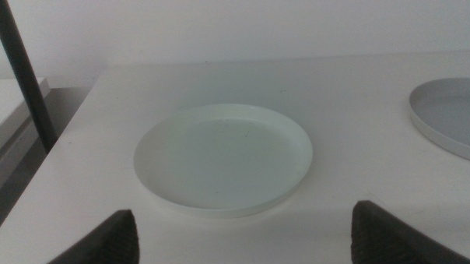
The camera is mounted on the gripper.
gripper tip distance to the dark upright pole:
14.2 inches
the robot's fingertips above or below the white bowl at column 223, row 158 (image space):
below
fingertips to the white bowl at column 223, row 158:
10.6 inches
